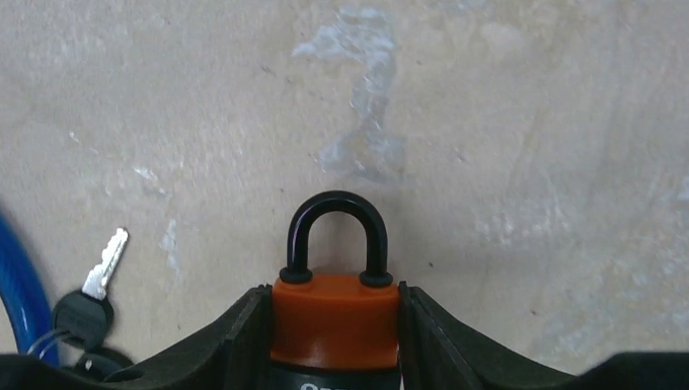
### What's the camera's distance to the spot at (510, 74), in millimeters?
about 144 millimetres

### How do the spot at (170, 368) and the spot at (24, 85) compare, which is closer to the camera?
the spot at (170, 368)

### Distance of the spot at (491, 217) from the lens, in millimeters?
about 156 millimetres

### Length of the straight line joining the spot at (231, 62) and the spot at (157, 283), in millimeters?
about 89 millimetres

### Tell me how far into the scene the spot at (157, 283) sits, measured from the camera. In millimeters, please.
about 169 millimetres

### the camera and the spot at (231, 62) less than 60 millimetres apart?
no

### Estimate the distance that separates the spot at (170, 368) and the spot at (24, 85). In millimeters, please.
about 134 millimetres

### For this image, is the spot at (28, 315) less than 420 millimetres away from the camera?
yes

